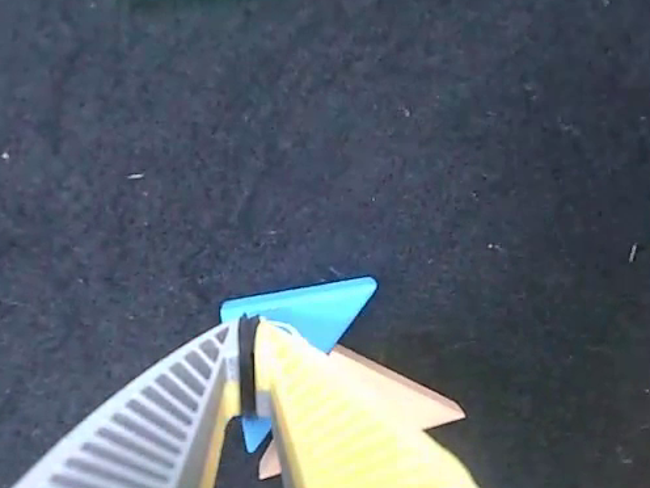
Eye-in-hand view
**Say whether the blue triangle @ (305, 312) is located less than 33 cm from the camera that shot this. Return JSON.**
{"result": true}

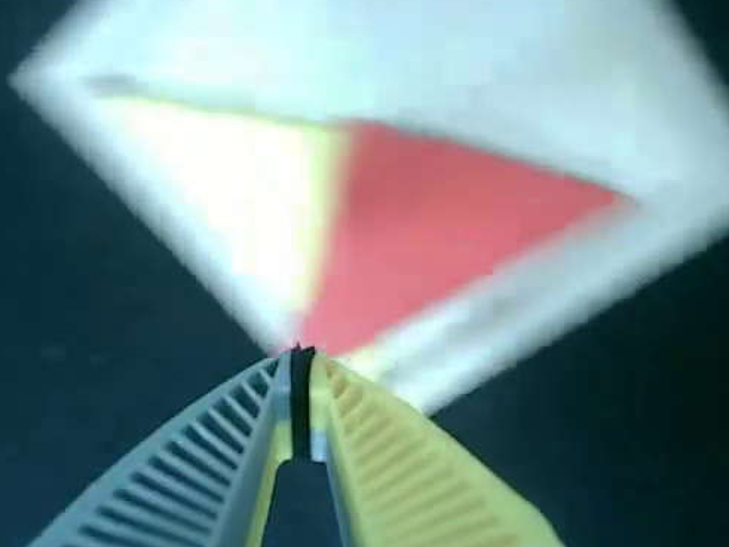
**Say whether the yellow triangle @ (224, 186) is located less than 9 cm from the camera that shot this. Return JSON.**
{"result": false}

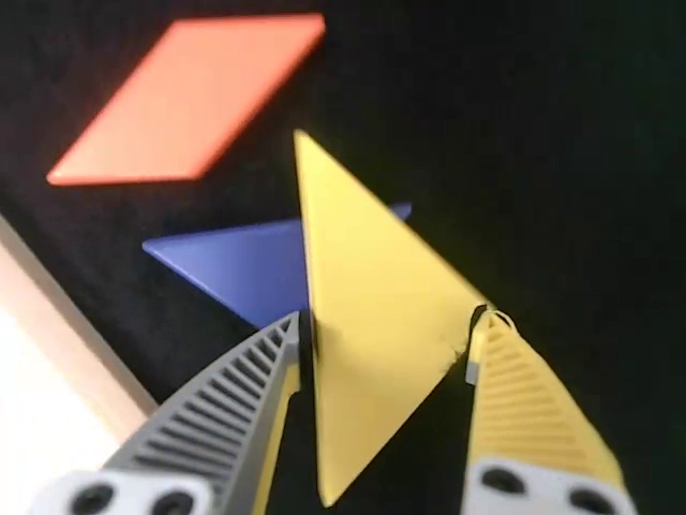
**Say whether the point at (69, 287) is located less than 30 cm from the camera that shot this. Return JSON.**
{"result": true}

